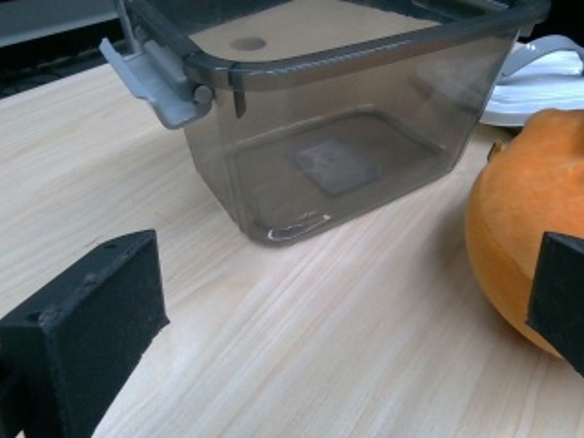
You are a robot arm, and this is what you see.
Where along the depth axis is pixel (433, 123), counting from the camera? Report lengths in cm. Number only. 25.5
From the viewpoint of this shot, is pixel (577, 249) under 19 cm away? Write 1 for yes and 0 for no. 1
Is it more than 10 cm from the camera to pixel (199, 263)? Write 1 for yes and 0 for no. 1
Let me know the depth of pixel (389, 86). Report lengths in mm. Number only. 212
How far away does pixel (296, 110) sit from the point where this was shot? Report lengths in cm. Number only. 19.3
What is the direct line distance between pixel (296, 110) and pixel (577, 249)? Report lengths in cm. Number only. 14.2
